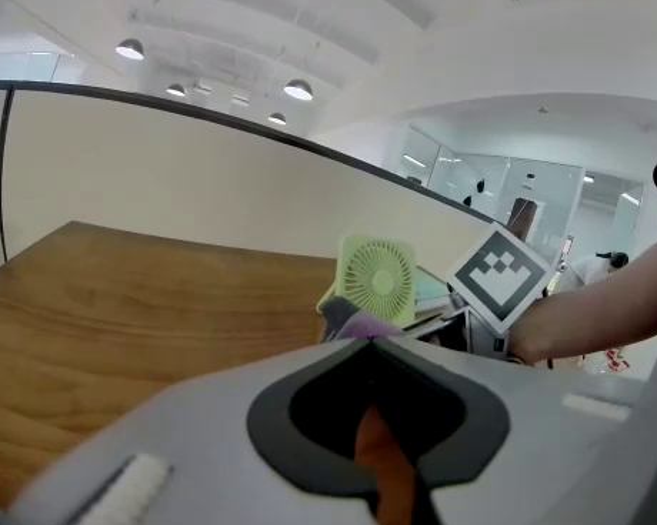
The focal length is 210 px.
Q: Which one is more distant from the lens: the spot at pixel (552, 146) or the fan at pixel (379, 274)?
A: the spot at pixel (552, 146)
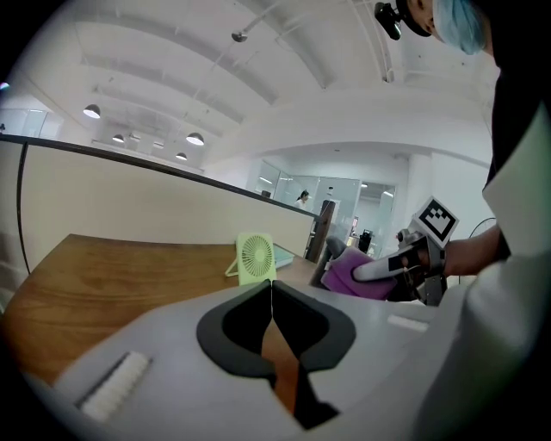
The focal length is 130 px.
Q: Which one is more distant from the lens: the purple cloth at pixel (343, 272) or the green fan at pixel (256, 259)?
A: the green fan
